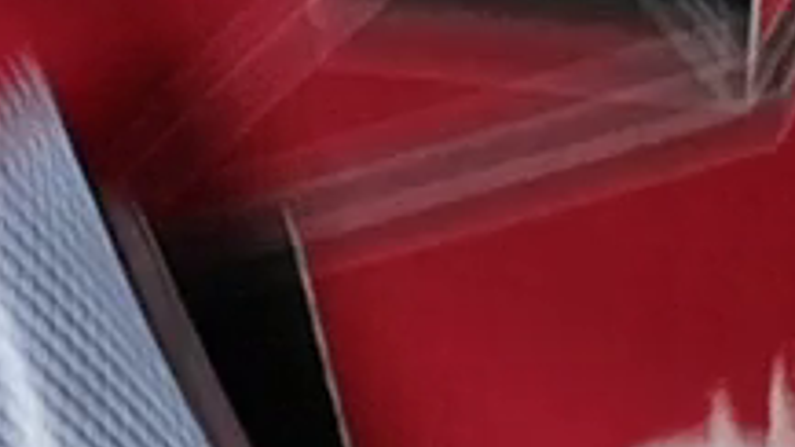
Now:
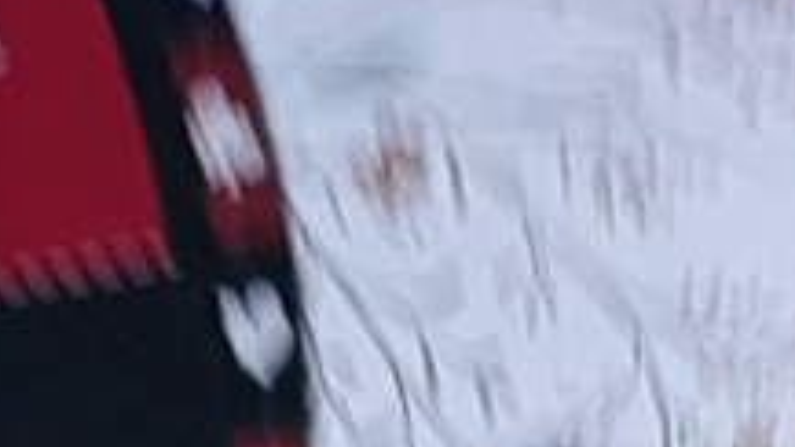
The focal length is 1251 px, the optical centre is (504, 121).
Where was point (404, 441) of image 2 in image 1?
out of view
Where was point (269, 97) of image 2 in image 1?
out of view
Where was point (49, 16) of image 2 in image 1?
out of view
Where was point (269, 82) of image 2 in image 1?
out of view
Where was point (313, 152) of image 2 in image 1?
out of view
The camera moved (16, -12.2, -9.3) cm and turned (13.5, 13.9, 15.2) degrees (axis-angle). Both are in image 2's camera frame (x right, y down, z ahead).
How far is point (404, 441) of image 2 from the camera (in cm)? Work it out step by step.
Match in image 1: out of view, so can't triangulate
Depth ≈ 25.1 cm
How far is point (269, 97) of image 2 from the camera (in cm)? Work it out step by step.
Match in image 1: out of view, so can't triangulate
Depth ≈ 26.0 cm
